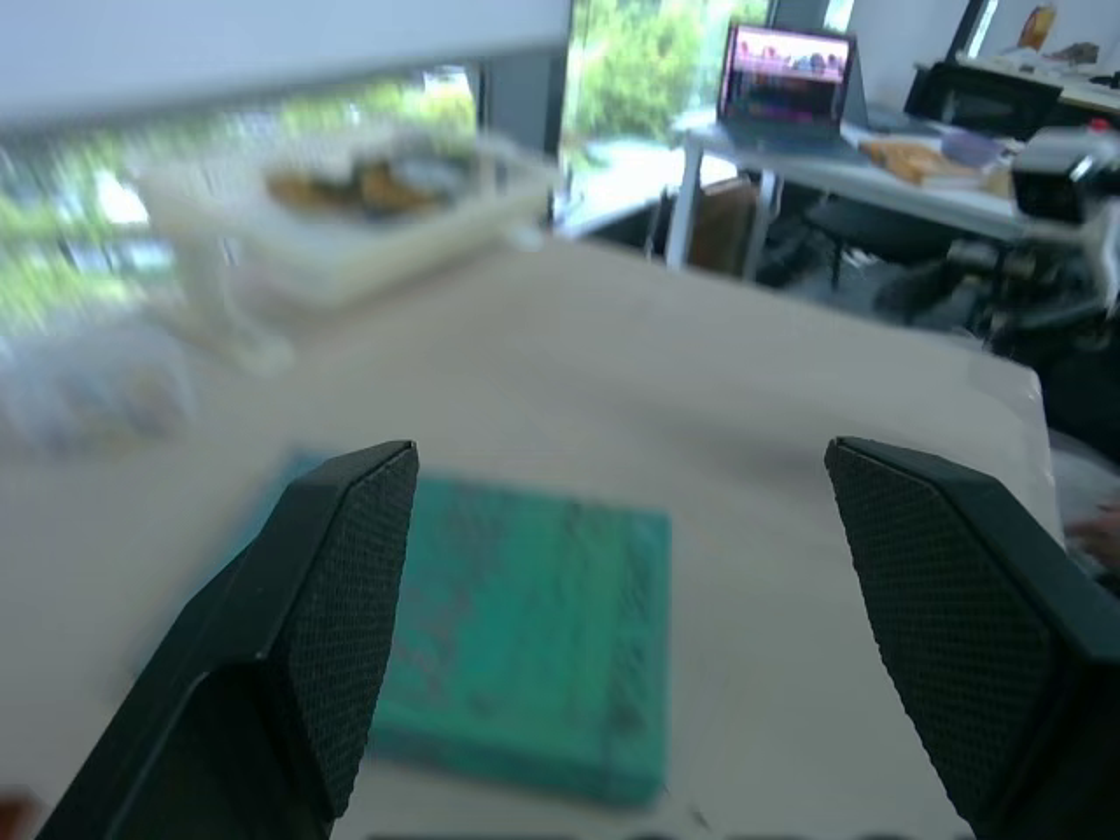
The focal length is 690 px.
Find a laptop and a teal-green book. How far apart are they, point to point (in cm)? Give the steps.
Laptop: pixel (791, 72), depth ≈ 128.8 cm
Teal-green book: pixel (510, 653), depth ≈ 29.7 cm
Gap in the image plane ≈ 89.8 cm
Depth gap = 128.8 − 29.7 = 99.1 cm
Distance = √(gap in the image plane² + depth gap²) = √(89.8² + 99.1²) = 133.7 cm
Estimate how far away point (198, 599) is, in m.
0.064
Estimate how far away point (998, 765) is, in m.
0.066
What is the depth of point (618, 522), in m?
0.372
